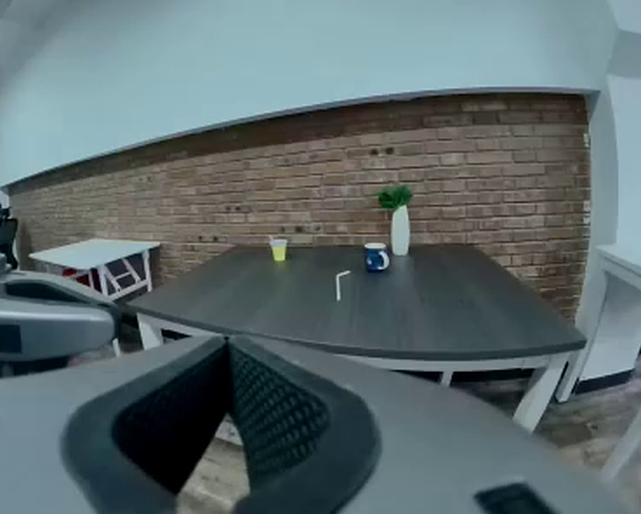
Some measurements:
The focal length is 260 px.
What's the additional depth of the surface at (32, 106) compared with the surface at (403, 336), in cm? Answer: 63
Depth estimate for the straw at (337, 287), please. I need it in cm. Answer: 88
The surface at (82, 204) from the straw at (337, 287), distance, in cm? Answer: 223
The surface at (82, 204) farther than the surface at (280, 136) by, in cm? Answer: 34
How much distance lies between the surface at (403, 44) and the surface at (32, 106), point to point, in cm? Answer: 323
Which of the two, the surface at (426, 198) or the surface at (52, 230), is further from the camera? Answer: surface at (52, 230)
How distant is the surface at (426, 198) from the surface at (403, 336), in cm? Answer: 82
